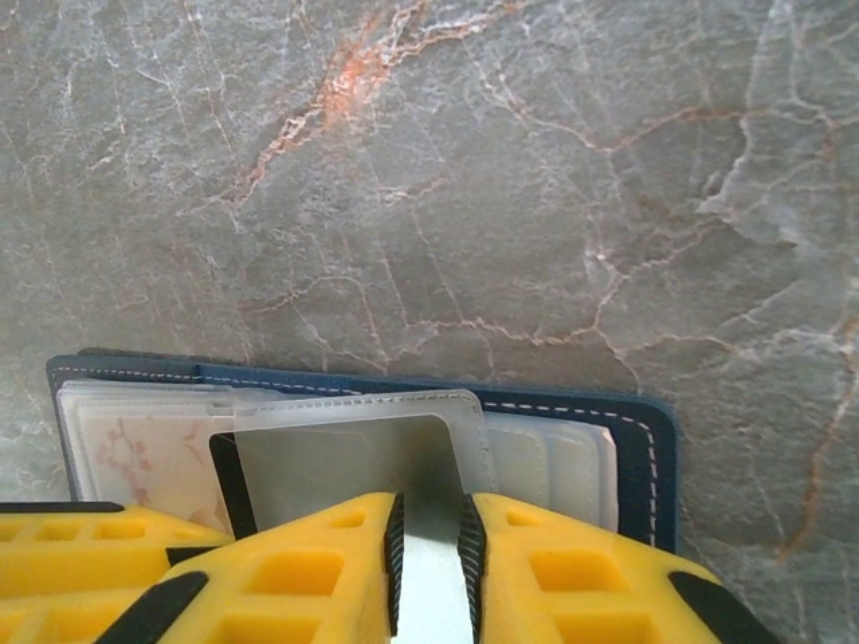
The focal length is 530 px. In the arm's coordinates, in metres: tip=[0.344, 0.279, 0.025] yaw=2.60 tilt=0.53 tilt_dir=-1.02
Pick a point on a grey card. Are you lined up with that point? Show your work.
Grey card: at (356, 456)
Going straight down, the gripper lands at: (442, 509)
Gap right in the picture ~ -0.017 m
Gap up in the picture ~ 0.007 m
Picture right, in the arm's axes = (cos(yaw), sin(yaw)) = (cos(2.60), sin(2.60)) = (-0.857, 0.516)
Picture up, in the arm's axes = (-sin(yaw), cos(yaw)) = (-0.516, -0.857)
Move = gap right * picture right + gap up * picture up = -0.017 * (-0.857, 0.516) + 0.007 * (-0.516, -0.857) = (0.011, -0.015) m
Target = tip + move = (0.344, 0.279) + (0.011, -0.015) = (0.355, 0.264) m
Length of the move = sqrt(0.011**2 + (-0.015)**2) = 0.019 m
Lined up (within 0.02 m)? 0.019 < 0.02, so yes
